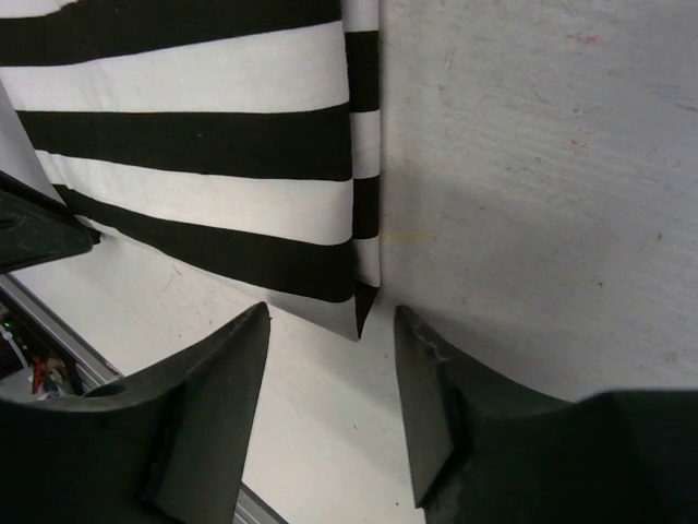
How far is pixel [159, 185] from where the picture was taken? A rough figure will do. Maybe 17 cm.
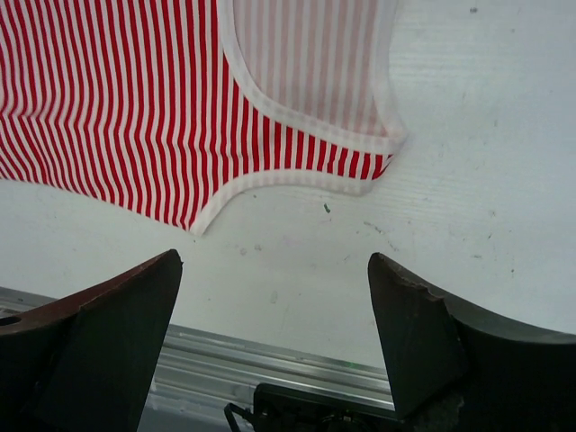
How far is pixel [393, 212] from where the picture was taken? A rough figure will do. Maybe 28 cm.
